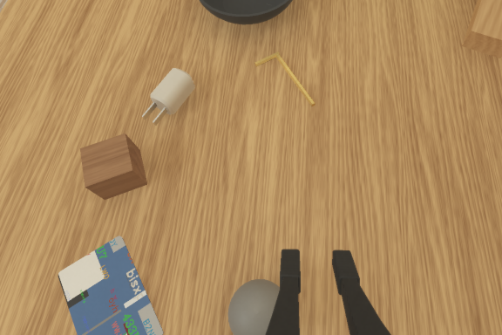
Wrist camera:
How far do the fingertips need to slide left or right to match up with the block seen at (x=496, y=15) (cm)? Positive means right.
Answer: +19.7
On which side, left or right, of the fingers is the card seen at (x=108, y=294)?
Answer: left
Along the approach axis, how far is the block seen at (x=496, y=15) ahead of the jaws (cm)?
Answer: 24.7
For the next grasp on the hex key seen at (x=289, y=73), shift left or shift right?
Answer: left
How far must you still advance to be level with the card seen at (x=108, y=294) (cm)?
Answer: 11.3
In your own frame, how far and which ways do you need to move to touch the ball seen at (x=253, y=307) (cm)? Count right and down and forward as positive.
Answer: (-3.4, +7.2, +7.4)
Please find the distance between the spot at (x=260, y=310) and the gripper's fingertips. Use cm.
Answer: 10.8
